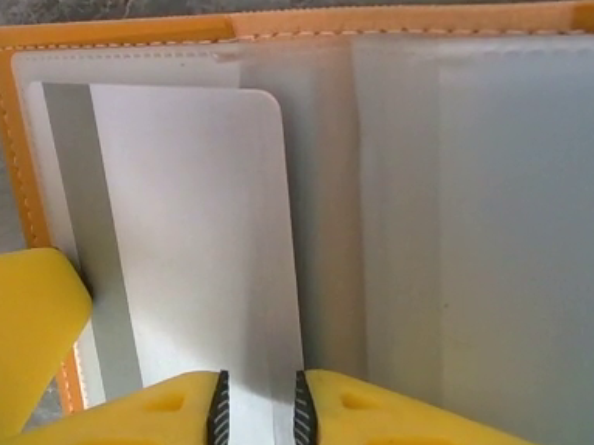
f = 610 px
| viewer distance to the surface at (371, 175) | 83 millimeters. |
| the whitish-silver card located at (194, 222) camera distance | 100 millimeters. |
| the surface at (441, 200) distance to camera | 79 millimeters. |
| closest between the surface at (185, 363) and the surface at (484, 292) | The surface at (484, 292). |
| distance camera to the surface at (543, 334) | 80 millimeters. |
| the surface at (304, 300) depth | 97 millimeters. |
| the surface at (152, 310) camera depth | 114 millimeters. |
